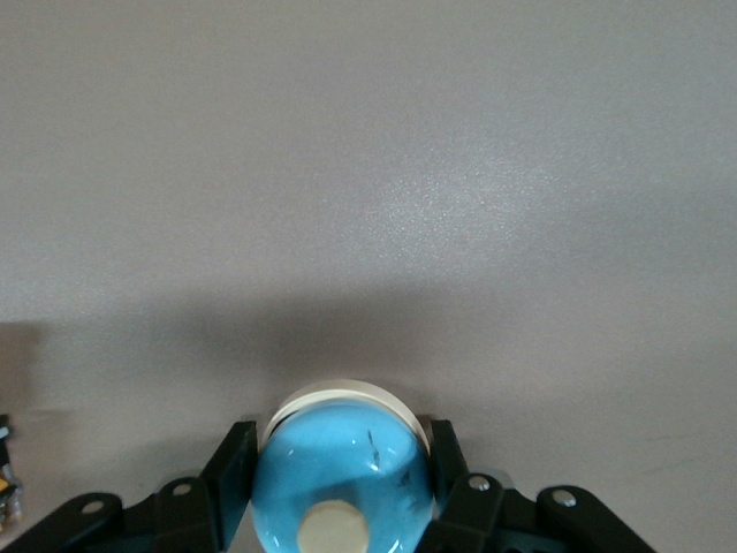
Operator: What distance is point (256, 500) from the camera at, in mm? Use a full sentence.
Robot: Relative to the camera, point (256, 500) sits at a depth of 136 mm.
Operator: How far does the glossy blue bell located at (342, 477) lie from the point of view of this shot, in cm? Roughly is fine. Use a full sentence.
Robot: Relative to the camera, the glossy blue bell located at (342, 477) sits at a depth of 13 cm.
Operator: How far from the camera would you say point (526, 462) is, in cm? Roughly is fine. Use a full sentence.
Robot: In this image, the depth of point (526, 462) is roughly 16 cm.
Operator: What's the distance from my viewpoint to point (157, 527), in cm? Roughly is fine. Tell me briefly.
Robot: Point (157, 527) lies at roughly 10 cm from the camera.
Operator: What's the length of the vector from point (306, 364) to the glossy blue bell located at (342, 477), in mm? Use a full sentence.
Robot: Point (306, 364) and the glossy blue bell located at (342, 477) sit about 46 mm from each other.
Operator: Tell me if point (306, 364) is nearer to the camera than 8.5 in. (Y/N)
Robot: Y
